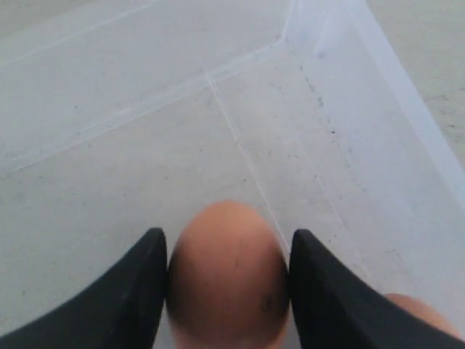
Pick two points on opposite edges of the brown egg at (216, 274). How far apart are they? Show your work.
Actual size ≈ 3.7 cm
Endpoints: (168, 274), (287, 274)
Apparent size = 287 - 168 = 119 px
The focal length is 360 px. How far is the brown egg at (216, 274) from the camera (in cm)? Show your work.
Distance from the camera = focal length × actual size / apparent size = 360 × 3.7 / 119 = 11.2 cm
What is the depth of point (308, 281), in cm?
9.8
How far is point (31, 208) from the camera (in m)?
0.162
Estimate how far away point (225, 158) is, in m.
0.164
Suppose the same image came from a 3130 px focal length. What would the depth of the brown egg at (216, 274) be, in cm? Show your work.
Distance from the camera = focal length × actual size / apparent size = 3130 × 3.7 / 119 = 97.3 cm
